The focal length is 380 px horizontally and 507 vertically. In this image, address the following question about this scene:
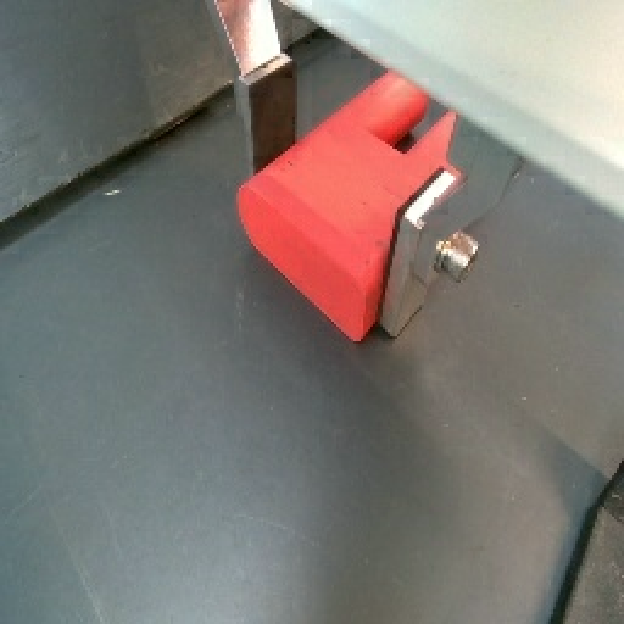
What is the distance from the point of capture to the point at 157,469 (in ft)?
0.369

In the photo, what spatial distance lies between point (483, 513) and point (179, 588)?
0.271 ft

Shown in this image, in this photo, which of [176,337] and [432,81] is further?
[176,337]

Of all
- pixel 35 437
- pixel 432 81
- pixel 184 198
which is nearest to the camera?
pixel 432 81

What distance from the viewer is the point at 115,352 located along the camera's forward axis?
133mm

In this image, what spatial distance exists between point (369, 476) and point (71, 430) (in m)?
0.093

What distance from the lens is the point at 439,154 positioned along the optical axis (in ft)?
0.504

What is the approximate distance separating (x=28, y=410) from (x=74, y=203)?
0.081 meters

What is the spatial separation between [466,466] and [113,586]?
0.100 metres

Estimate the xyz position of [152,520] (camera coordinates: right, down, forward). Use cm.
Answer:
(-4.2, 4.3, 10.5)

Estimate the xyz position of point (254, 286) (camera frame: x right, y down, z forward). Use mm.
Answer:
(-19, -8, 147)

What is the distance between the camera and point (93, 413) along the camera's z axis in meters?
0.122

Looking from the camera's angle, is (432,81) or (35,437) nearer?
(432,81)

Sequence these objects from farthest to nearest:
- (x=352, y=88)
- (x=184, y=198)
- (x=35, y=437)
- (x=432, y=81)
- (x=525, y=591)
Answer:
(x=352, y=88)
(x=184, y=198)
(x=35, y=437)
(x=525, y=591)
(x=432, y=81)

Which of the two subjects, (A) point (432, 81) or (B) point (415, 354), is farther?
(B) point (415, 354)

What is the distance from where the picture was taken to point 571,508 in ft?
0.343

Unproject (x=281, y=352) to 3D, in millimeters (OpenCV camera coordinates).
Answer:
(-8, 10, 132)

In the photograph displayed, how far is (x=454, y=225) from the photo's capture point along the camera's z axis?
0.103 metres

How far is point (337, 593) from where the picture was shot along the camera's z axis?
9.6 cm

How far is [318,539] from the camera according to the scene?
10.2 cm

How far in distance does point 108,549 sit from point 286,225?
0.089 m

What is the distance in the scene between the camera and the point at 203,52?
19.9 centimetres
